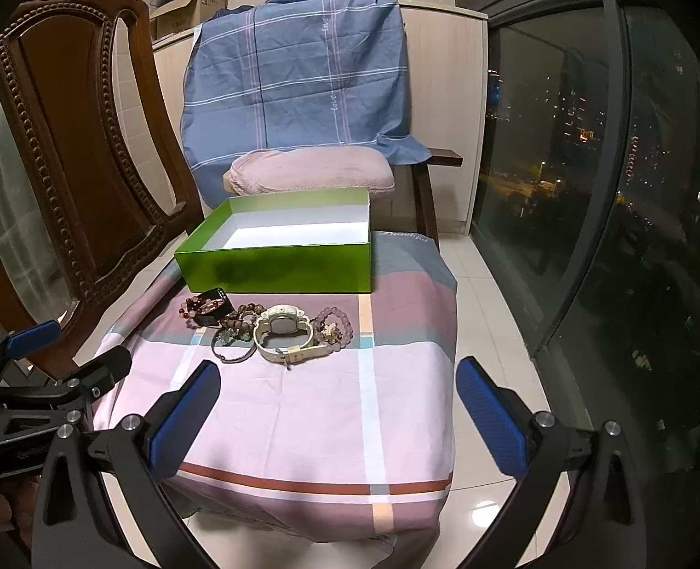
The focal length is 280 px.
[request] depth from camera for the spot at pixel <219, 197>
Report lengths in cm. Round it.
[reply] 98cm
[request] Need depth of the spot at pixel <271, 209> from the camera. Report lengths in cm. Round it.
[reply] 51cm
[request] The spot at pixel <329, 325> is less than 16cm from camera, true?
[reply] no
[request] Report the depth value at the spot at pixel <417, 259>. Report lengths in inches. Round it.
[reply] 16in
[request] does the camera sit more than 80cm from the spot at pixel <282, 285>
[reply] no
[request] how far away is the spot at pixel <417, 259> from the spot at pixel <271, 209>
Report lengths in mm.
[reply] 288mm
